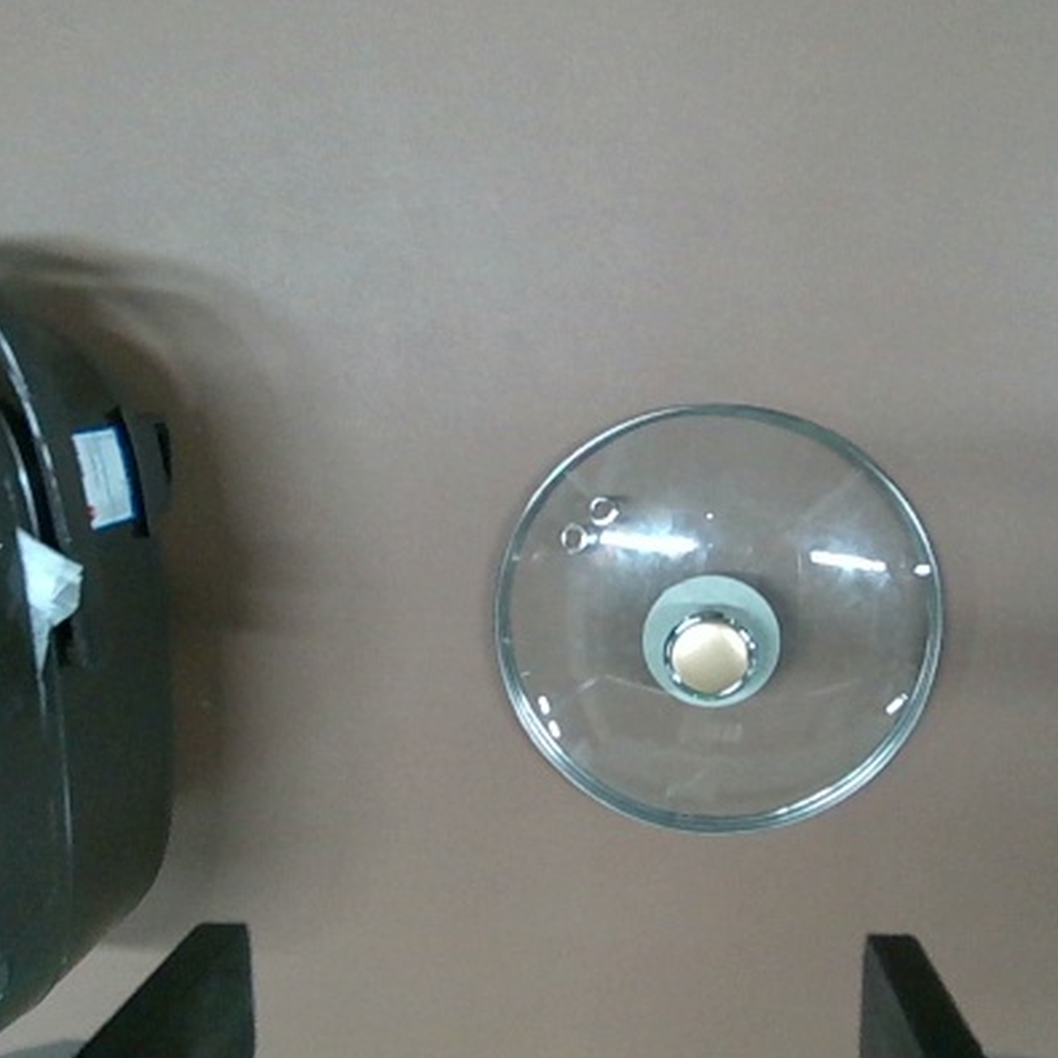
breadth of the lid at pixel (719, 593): 24 cm
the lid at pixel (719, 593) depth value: 53 cm
